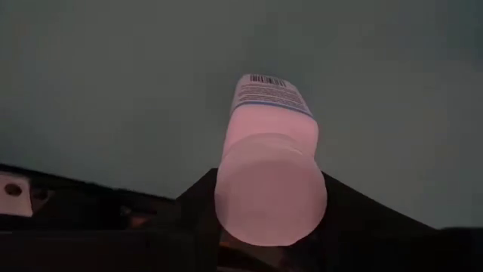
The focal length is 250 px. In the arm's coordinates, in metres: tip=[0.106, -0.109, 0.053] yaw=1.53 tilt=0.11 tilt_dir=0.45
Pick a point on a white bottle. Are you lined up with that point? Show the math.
White bottle: at (270, 181)
Going straight down, the gripper lands at: (266, 180)
Offset right in the picture ~ -0.003 m
Offset up in the picture ~ 0.022 m
Picture right, in the arm's axes = (cos(yaw), sin(yaw)) = (cos(1.53), sin(1.53)) = (0.041, 0.999)
Picture up, in the arm's axes = (-sin(yaw), cos(yaw)) = (-0.999, 0.041)
Move = offset right * picture right + offset up * picture up = -0.003 * (0.041, 0.999) + 0.022 * (-0.999, 0.041) = (-0.022, -0.002) m
Target = tip + move = (0.106, -0.109) + (-0.022, -0.002) = (0.084, -0.111) m
Length of the move = sqrt((-0.022)**2 + (-0.002)**2) = 0.022 m
Lined up (within 0.02 m)? 0.022 >= 0.02, so no
